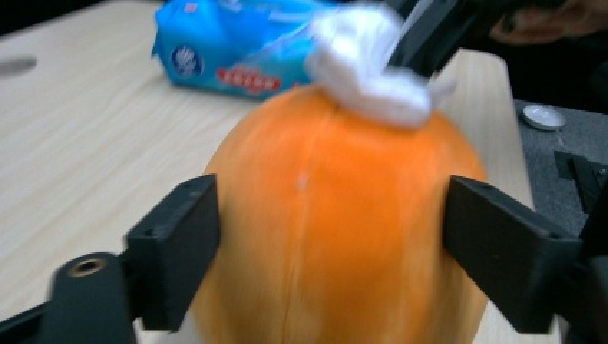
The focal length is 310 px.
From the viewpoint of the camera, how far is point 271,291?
3.05 inches

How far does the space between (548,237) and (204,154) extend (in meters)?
0.222

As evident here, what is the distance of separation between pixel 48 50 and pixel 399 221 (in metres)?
0.470

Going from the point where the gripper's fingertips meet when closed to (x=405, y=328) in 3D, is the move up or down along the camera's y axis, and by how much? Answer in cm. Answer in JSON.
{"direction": "down", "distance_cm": 3.2}

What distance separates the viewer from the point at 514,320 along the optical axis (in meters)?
0.067

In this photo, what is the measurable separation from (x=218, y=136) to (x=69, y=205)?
0.368 feet

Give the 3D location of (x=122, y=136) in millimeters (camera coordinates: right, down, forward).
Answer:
(-150, -29, 256)

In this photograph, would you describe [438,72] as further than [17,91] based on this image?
No

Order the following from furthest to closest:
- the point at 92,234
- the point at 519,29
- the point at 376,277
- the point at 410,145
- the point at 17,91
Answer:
1. the point at 17,91
2. the point at 92,234
3. the point at 519,29
4. the point at 410,145
5. the point at 376,277

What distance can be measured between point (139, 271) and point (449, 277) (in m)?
0.079

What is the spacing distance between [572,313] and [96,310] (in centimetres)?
8.6

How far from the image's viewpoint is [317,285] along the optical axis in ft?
0.247

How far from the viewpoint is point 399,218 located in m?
0.080

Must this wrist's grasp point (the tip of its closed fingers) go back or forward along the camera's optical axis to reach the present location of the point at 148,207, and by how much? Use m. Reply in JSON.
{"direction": "forward", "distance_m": 0.090}

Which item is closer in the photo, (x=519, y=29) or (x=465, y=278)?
(x=465, y=278)

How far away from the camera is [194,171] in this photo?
22.8 centimetres

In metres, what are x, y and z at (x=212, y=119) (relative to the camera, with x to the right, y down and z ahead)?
(-0.080, -0.047, 0.275)

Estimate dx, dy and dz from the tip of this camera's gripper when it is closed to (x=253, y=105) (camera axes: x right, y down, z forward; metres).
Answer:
(-0.057, -0.070, 0.178)

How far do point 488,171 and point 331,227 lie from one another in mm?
204

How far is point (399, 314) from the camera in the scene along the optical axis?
0.077m

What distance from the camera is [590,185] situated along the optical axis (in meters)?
1.111

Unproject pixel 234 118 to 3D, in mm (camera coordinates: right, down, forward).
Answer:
(-62, -48, 276)

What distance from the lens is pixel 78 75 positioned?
32.9 centimetres

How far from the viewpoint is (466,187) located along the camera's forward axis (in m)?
0.083

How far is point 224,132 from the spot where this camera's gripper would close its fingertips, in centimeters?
17.2

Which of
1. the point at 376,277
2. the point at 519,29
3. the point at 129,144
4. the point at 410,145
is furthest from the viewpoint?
the point at 129,144

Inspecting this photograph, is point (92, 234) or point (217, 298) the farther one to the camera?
point (92, 234)
